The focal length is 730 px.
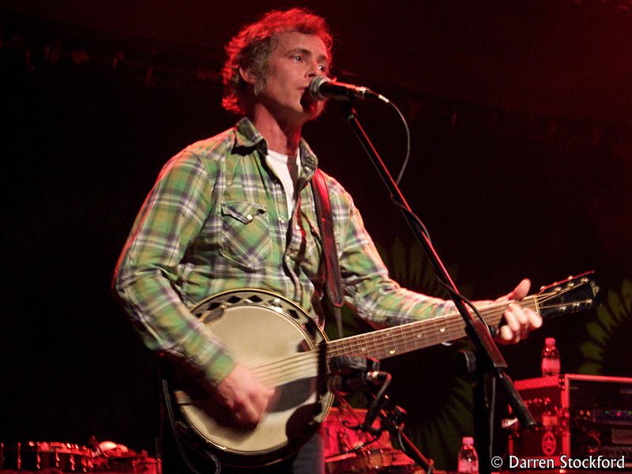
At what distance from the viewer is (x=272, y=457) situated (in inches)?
104

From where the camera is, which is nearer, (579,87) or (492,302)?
(492,302)

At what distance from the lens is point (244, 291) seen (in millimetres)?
2752

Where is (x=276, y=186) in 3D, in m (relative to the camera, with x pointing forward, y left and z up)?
(3.05, 0.17, 0.21)

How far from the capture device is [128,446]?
5336 mm

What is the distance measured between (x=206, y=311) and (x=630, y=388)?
12.9 feet

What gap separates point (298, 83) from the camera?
317 cm

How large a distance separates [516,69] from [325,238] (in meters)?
4.49

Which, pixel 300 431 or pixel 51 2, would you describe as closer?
pixel 300 431

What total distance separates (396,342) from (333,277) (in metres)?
0.39

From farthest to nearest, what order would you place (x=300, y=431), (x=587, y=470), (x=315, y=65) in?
1. (x=587, y=470)
2. (x=315, y=65)
3. (x=300, y=431)

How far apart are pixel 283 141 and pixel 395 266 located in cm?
355

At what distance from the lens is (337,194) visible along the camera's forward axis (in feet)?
11.1

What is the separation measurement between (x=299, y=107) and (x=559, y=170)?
509 cm

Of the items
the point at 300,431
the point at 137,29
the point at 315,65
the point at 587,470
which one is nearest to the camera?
the point at 300,431

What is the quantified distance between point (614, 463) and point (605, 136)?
3855 millimetres

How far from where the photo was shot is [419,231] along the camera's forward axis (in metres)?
2.28

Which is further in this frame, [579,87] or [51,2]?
[579,87]

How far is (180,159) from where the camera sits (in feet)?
9.28

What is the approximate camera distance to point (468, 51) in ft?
21.6

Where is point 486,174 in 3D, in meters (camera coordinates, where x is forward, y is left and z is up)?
(7.18, -1.68, 0.61)

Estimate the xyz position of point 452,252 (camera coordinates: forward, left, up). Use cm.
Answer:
(689, -129, -15)

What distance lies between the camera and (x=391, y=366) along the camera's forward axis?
6352mm
